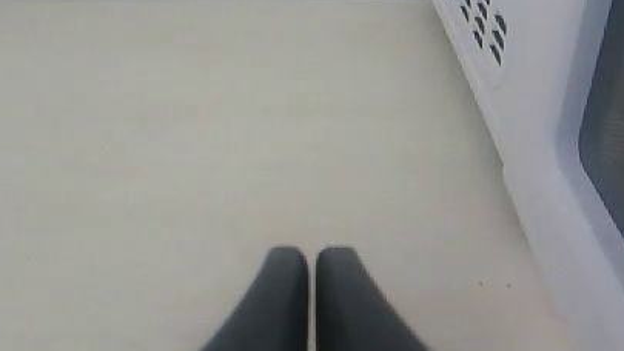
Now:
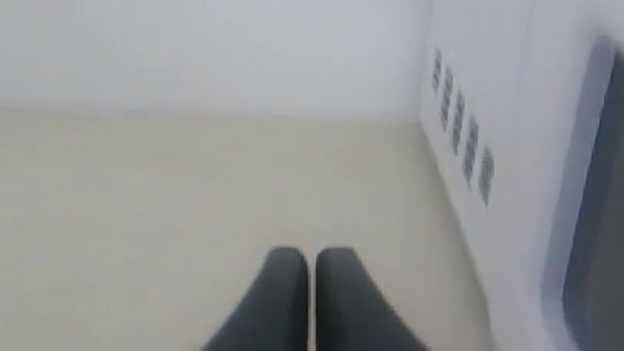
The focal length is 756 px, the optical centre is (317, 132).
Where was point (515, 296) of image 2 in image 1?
[532, 155]
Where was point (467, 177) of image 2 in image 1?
[479, 43]
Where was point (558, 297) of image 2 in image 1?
[576, 149]
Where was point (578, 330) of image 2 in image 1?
[597, 178]
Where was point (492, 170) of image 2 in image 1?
[505, 32]
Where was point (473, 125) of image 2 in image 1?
out of view
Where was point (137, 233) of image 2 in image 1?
[148, 122]
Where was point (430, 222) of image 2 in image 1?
[443, 96]
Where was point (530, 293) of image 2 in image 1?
[548, 149]
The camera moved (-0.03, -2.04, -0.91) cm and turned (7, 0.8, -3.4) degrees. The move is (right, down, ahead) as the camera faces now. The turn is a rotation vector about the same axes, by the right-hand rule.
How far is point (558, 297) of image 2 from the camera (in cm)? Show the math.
In image 1: (576, 149)
Lens distortion: small
Corrected for the turn = (576, 149) rotated by (-7, -0.8, 3.4) degrees = (563, 257)
Disparity in y = 257 − 297 = -40 px
Pixels from centre = 257 − 132 = 125 px
Depth = (focal length × move down − pixels from centre × move ahead) / disparity = (756 × (-2.04) − 125 × (-0.91)) / (-40) = (-1542.24 − (-113.75)) / (-40) = -1428.49 / (-40) = 35.7 cm
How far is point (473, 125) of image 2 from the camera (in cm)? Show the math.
In image 1: out of view, so can't triangulate
Depth by eye ≈ 51.3 cm
